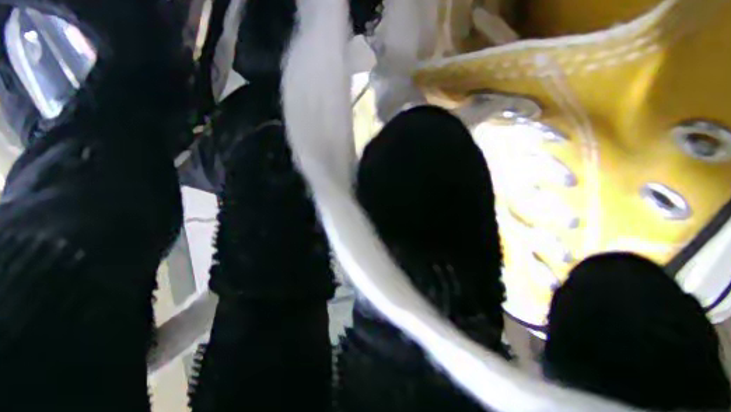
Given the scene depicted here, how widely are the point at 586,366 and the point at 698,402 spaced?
0.015m

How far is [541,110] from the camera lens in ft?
0.409

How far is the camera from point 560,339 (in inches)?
4.56

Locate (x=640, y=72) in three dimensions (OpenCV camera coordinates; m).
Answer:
(0.036, -0.018, 0.106)

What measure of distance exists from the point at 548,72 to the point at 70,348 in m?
0.075

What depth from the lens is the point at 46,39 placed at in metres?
0.123

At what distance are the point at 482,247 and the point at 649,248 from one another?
0.175ft

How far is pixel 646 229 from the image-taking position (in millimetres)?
149

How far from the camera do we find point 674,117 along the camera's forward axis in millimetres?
114

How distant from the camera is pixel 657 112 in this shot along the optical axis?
11.4 centimetres

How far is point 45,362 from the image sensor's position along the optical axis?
78mm

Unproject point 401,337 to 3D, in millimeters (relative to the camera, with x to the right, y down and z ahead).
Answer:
(4, 17, 107)

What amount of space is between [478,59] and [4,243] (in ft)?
0.241

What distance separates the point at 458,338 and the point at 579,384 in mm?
18

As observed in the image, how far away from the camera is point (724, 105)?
0.354ft

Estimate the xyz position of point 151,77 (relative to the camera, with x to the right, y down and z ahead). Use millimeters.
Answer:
(-34, -20, 118)

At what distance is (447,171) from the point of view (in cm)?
11.6
